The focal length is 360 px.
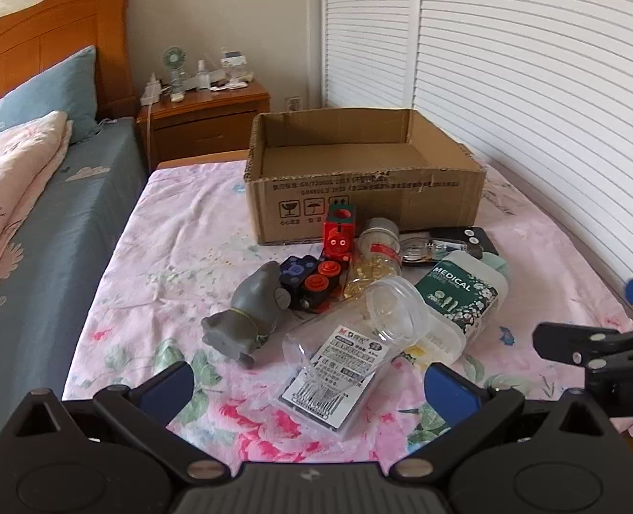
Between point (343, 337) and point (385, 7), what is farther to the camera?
point (385, 7)

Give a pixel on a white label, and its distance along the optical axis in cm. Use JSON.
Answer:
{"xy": [352, 357], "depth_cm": 25.0}

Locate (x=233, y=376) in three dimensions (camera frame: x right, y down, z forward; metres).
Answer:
(-0.062, 0.089, 0.250)

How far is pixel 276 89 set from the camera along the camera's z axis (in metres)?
1.533

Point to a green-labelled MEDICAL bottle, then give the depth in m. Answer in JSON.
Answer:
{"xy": [462, 290], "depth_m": 0.257}

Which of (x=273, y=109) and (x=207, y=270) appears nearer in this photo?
(x=207, y=270)

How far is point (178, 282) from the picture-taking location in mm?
326

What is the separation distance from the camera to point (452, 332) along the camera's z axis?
9.14 inches

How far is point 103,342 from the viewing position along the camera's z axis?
0.272 m

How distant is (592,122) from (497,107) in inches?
9.04

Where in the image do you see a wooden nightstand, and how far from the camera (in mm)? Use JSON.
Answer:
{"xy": [205, 114], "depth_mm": 1124}

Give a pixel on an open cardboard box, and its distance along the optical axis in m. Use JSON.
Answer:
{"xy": [364, 176], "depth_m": 0.332}

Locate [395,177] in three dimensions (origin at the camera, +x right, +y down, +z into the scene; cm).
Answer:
(7.7, -7.9, 33.5)

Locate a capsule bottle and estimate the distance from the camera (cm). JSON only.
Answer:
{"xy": [374, 259], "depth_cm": 28.5}

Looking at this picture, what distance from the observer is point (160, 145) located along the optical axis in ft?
3.708

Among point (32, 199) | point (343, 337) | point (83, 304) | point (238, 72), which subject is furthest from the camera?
point (238, 72)

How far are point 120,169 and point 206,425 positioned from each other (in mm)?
864

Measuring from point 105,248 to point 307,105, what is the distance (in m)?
1.286

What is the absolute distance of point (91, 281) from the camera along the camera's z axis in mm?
537

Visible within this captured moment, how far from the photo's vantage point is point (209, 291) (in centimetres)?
31.9

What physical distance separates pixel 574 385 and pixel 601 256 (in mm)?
362

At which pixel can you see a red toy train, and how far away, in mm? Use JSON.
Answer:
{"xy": [339, 236], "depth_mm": 310}

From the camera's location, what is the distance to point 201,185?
1.584ft
